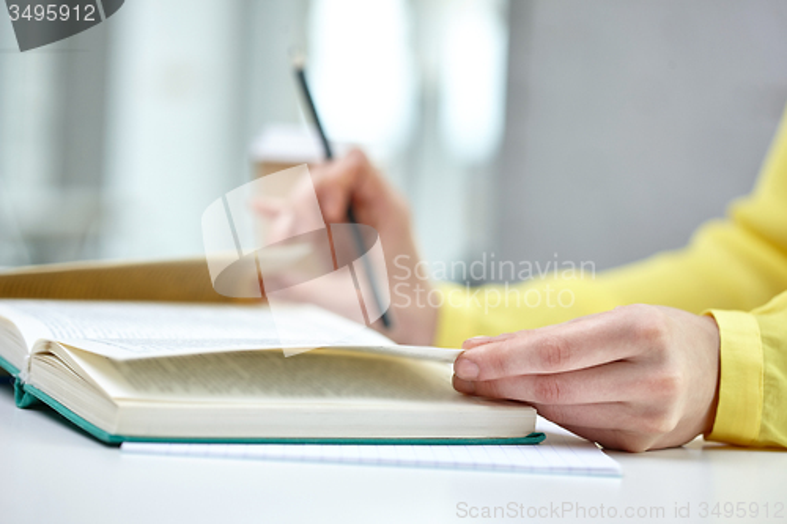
larger camera distance the sweater cuff at (738, 378) or the pencil at (350, 208): the pencil
which farther pixel (288, 156) or the white sheet of paper at (419, 455): pixel (288, 156)
depth reading for pixel (354, 304): 0.607 metres
estimated depth of pixel (95, 274): 0.524 metres
the pencil at (350, 208) → the white sheet of paper at (419, 455) length: 0.333 metres
distance camera to pixel (586, 365): 0.338 metres
